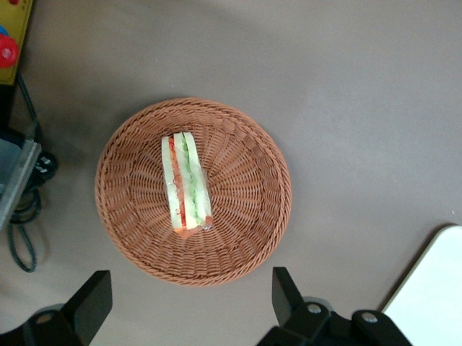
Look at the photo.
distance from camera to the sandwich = 15 in.
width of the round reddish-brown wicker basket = 11 in.
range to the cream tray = 20 in.
